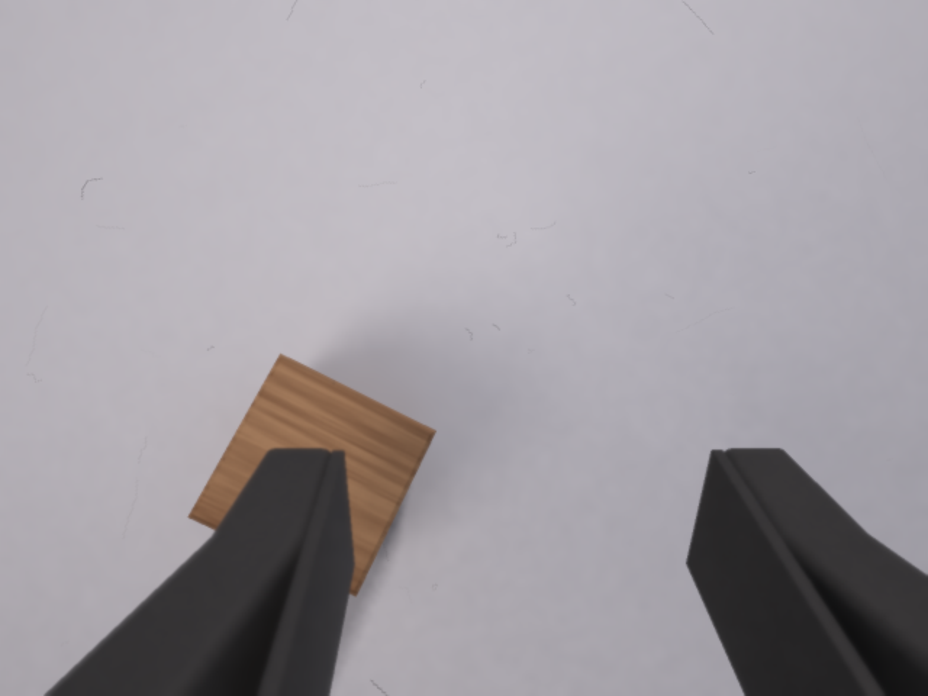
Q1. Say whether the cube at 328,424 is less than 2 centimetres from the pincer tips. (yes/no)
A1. No

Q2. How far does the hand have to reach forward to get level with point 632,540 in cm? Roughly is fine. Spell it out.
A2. Four centimetres

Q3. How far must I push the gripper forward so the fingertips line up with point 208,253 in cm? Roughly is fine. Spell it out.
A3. Seven centimetres

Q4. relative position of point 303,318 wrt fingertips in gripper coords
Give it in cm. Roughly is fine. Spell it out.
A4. Left by four centimetres, up by zero centimetres, forward by six centimetres

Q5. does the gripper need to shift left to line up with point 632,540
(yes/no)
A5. No

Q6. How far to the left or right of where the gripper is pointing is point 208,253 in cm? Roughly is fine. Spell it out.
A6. Left by seven centimetres

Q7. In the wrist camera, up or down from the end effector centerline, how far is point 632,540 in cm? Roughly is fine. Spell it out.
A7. Down by five centimetres

